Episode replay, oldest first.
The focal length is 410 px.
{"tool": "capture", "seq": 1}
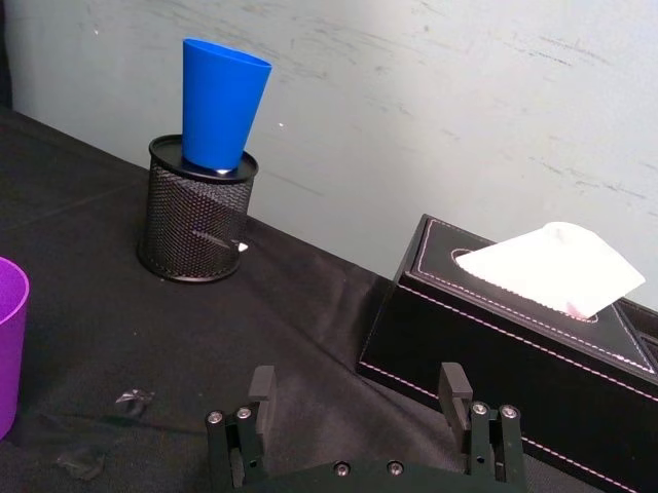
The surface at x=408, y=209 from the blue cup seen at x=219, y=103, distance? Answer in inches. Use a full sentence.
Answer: The estimated distance from the blue cup seen at x=219, y=103 to the surface at x=408, y=209 is 17.5 inches.
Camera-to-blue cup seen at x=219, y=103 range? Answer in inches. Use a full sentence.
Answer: As far as I can tell, the blue cup seen at x=219, y=103 is 10.8 inches from the camera.
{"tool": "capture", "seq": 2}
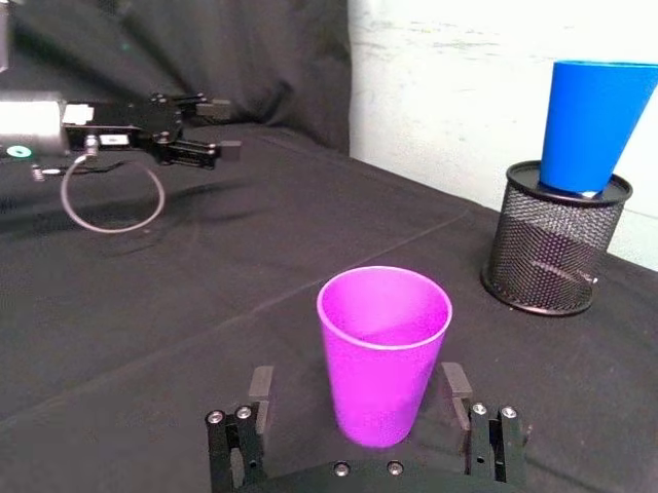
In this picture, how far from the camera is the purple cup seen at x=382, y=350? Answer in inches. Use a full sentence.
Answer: In camera coordinates, the purple cup seen at x=382, y=350 has a depth of 6.5 inches.
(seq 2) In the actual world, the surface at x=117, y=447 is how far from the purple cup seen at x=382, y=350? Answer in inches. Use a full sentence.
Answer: Between the surface at x=117, y=447 and the purple cup seen at x=382, y=350, the distance is 6.2 inches.
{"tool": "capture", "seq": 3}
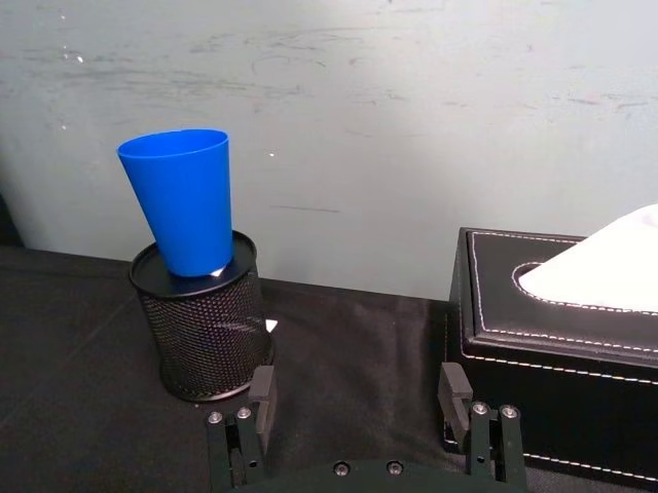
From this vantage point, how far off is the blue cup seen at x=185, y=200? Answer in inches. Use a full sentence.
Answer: Along the camera's viewing axis, the blue cup seen at x=185, y=200 is 8.8 inches out.
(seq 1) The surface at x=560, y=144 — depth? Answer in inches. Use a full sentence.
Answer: The surface at x=560, y=144 is at a depth of 21.9 inches.
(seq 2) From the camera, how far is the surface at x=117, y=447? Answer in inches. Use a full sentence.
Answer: The surface at x=117, y=447 is at a depth of 8.4 inches.
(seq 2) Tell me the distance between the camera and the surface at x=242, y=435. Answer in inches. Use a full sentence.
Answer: From where the picture was taken, the surface at x=242, y=435 is about 5.2 inches away.
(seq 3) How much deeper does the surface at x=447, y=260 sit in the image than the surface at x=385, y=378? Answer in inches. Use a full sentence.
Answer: The extra depth of the surface at x=447, y=260 over the surface at x=385, y=378 is 13.7 inches.
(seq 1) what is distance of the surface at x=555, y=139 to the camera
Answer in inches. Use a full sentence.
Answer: The distance from the camera to the surface at x=555, y=139 comes out to 21.9 inches.
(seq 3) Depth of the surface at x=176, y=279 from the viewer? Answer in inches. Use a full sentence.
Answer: From where the picture was taken, the surface at x=176, y=279 is about 10.1 inches away.
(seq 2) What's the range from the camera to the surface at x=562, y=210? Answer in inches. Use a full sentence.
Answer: Looking through the camera, the surface at x=562, y=210 is about 10.7 inches away.
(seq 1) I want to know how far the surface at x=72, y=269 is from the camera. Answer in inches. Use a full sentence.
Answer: The range from the camera to the surface at x=72, y=269 is 12.1 inches.
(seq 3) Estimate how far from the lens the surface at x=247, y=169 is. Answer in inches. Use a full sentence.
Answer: Measured from the camera, the surface at x=247, y=169 is 26.1 inches away.
